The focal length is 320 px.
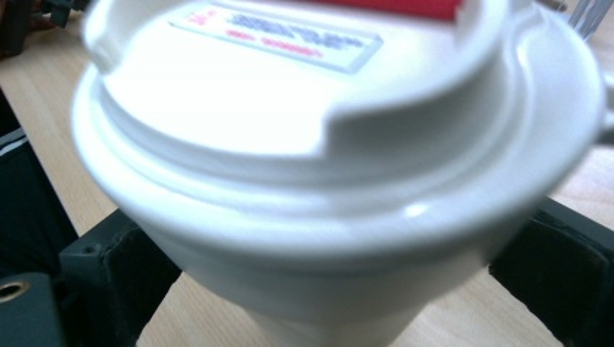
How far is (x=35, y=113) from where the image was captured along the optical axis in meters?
0.31

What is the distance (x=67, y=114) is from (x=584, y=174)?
1.413 ft

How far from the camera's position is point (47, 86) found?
1.123 ft

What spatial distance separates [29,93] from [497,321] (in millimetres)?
460

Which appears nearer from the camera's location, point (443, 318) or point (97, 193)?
point (443, 318)

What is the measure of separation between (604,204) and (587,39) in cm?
21.8

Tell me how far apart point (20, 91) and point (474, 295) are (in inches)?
18.09

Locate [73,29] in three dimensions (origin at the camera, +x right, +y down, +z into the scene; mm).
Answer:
(-329, -203, 441)

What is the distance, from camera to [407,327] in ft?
0.51

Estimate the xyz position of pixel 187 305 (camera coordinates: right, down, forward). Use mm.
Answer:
(-64, 72, 170)

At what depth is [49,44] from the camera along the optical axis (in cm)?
41.6

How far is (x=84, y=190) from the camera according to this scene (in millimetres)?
234

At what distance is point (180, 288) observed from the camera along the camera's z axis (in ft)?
0.58

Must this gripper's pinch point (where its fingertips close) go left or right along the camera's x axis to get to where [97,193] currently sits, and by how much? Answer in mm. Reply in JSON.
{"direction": "left", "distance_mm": 163}

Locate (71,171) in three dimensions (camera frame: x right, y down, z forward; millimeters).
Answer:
(-187, -1, 249)

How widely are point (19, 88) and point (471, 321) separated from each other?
18.51 inches

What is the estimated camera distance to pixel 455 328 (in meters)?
0.15

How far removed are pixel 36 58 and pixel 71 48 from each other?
40mm

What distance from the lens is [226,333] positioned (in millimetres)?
160

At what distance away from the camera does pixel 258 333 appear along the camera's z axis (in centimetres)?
15.8

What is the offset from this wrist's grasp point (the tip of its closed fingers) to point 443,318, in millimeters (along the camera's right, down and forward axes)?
(60, 66, 44)
